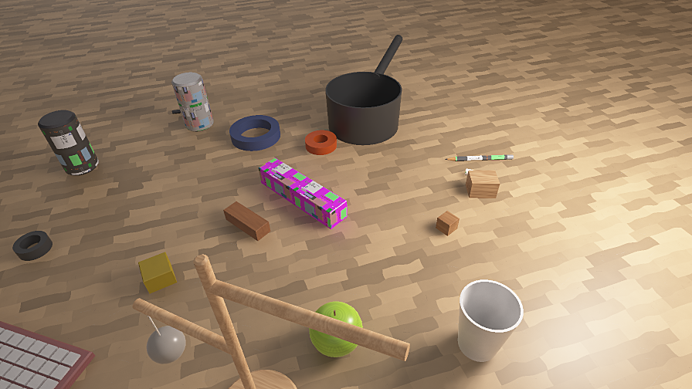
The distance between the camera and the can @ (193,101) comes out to 37.3 inches.
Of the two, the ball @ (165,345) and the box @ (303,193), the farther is the box.
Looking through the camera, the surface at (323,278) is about 26.6 inches away.
